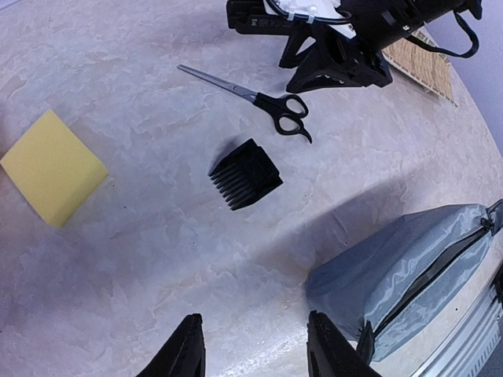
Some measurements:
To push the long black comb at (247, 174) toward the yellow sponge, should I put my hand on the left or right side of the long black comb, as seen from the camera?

right

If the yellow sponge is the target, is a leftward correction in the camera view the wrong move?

no

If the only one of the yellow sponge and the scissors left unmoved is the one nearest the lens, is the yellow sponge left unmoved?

yes

